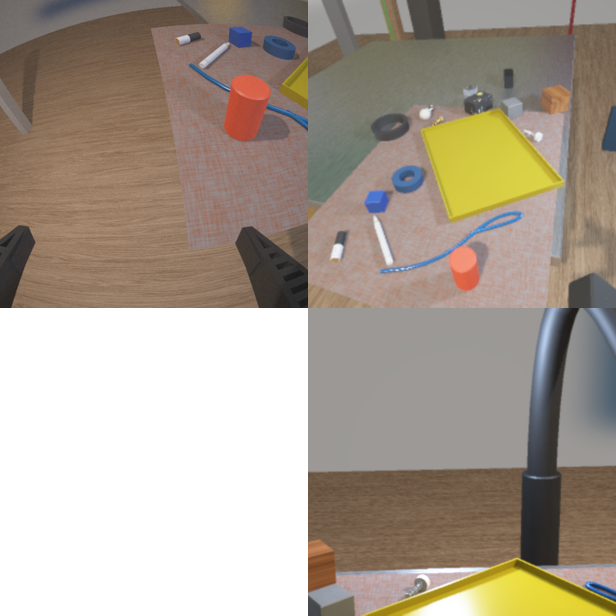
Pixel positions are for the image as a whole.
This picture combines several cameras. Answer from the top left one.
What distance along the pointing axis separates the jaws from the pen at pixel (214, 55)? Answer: 23.8 cm.
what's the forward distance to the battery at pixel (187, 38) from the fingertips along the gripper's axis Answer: 30.1 cm.
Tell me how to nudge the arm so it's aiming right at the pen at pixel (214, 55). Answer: Right 11.6 cm and up 9.3 cm.
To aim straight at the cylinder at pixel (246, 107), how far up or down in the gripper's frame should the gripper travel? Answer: Up 4.5 cm.
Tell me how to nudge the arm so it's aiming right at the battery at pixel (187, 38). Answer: Right 9.0 cm and up 12.4 cm.
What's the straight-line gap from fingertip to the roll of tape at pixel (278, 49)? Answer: 35.7 cm.
